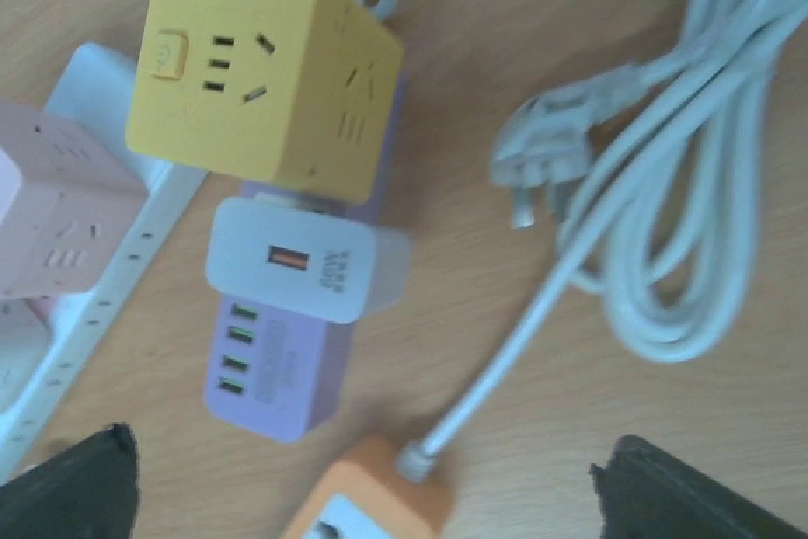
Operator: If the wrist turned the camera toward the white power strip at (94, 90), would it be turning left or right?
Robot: left
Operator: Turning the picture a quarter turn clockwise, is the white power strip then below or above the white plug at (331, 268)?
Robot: above
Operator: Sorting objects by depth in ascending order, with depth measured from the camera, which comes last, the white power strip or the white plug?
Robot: the white power strip
